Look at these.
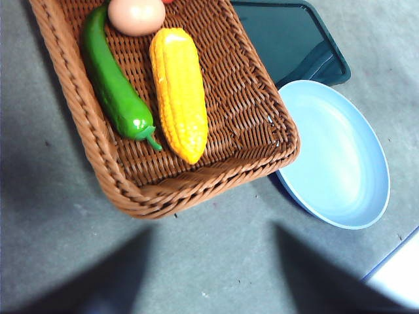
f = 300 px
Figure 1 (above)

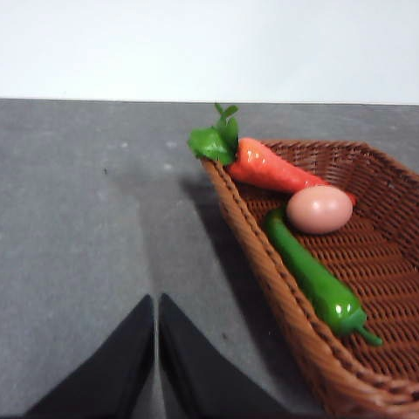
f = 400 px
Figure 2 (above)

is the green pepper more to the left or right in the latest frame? right
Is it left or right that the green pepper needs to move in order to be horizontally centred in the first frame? right
